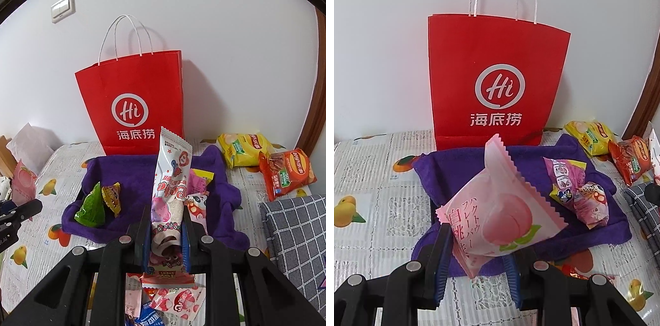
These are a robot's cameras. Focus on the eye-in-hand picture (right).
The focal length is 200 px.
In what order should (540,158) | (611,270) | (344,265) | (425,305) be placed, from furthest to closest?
(540,158), (611,270), (344,265), (425,305)

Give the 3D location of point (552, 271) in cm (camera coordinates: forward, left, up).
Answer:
(7.1, -2.4, -4.4)

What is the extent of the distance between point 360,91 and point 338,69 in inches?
3.14

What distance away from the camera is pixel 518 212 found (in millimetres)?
77

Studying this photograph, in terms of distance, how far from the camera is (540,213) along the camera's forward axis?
0.074m

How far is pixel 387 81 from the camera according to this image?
352 millimetres

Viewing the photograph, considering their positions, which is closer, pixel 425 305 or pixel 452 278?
pixel 425 305

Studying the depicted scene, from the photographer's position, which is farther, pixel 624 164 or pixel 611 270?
pixel 624 164

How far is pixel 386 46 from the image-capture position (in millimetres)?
300

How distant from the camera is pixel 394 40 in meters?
0.297

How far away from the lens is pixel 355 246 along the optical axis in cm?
22.5

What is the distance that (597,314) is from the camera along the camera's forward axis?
45 mm

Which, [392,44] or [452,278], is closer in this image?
[452,278]

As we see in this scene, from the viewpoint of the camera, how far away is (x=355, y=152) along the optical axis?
14.42 inches

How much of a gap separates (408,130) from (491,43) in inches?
11.79

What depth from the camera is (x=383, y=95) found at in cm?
36.9

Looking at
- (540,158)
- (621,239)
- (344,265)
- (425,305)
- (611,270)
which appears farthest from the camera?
(540,158)

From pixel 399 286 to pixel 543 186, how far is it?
1.107 ft

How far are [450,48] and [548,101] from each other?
0.200 meters

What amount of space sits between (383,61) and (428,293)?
423 mm

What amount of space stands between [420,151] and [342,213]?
0.685 ft

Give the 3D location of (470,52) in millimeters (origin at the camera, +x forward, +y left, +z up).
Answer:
(257, 35, 164)

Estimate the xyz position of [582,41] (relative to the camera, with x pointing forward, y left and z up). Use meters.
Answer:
(0.393, -0.222, 0.305)
